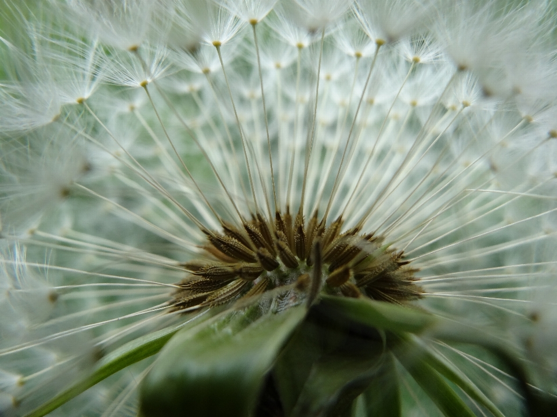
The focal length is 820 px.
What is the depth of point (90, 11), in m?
0.048
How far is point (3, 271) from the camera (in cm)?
5.1
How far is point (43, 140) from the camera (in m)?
0.049
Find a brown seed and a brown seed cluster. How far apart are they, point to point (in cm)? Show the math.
Brown seed: at (202, 285), depth ≈ 4.9 cm
Brown seed cluster: at (295, 263), depth ≈ 4.7 cm
Difference across the image ≈ 0.6 cm
Depth difference = 4.9 - 4.7 = 0.2 cm
Straight-line distance = √(difference across the image² + depth difference²) = √(0.6² + 0.2²) = 0.6 cm
